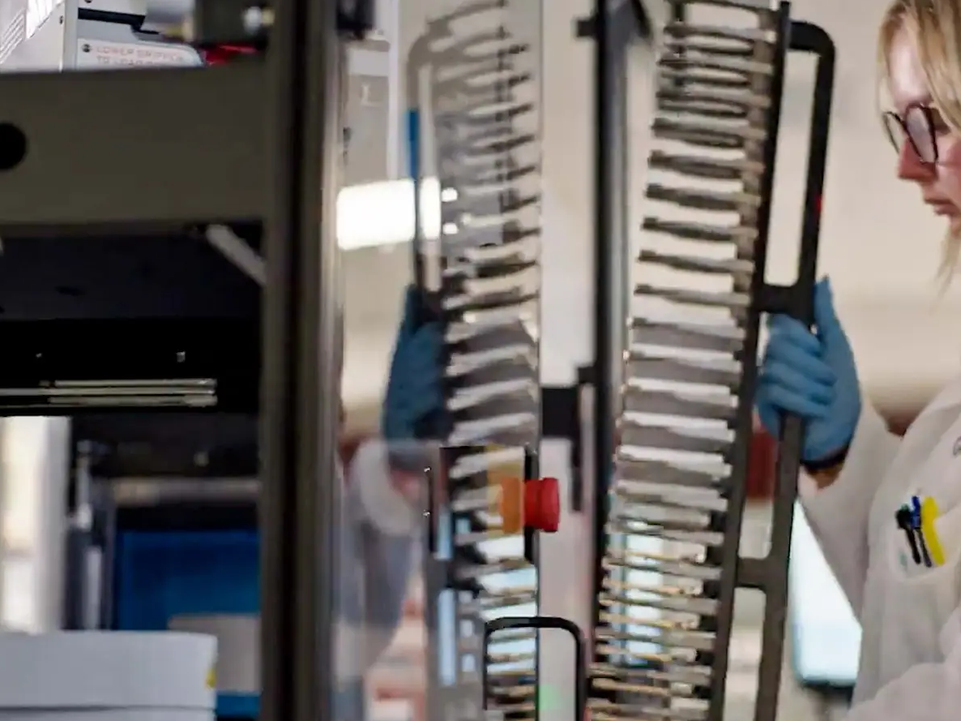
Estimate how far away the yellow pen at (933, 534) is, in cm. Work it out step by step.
Edge pixels: (927, 496), (937, 565)
Actual size across the view: about 4.8 cm
Apparent size = sqrt((937 - 927)^2 + (565 - 496)^2) = 70 px
Focal length: about 1640 px
Distance = focal length * actual size / apparent size = 1640 * 4.8 / 70 = 112.5 cm
